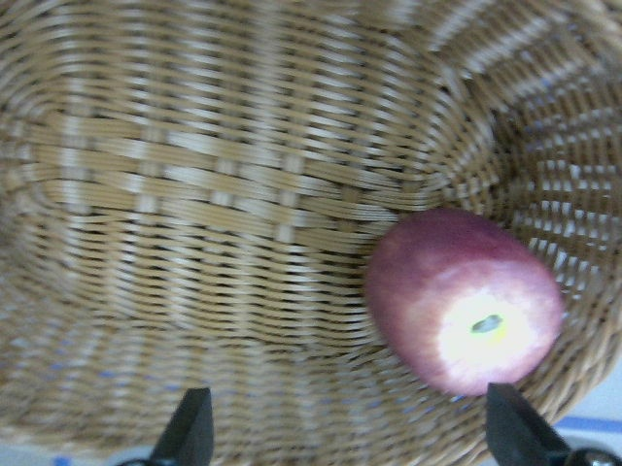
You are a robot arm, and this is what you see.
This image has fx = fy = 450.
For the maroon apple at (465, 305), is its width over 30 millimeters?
Yes.
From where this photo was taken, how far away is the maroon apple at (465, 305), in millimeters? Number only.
172
